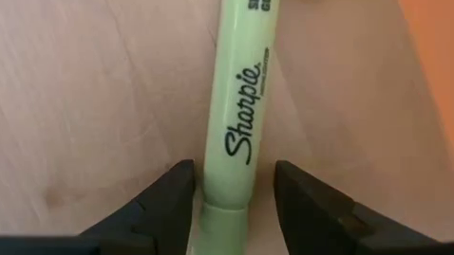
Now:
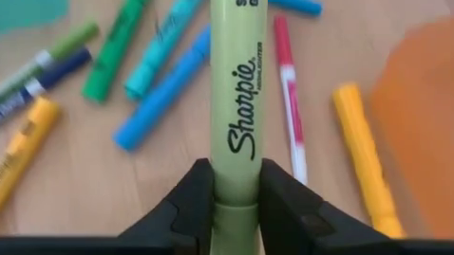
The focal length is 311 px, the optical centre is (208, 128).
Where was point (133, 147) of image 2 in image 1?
out of view
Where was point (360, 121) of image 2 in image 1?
out of view
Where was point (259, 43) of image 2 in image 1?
moved
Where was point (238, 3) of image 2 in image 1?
moved
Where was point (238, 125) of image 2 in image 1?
moved
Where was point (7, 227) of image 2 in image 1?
out of view
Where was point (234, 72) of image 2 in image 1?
moved
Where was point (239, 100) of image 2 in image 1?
moved
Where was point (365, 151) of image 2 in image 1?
out of view
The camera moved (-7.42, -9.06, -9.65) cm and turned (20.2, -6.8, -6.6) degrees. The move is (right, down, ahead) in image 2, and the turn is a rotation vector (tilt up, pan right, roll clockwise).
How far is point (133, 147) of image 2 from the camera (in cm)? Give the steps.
In image 1: out of view, so can't triangulate
Estimated depth ≈ 23.3 cm
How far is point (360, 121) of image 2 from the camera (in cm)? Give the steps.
In image 1: out of view, so can't triangulate
Estimated depth ≈ 21.9 cm
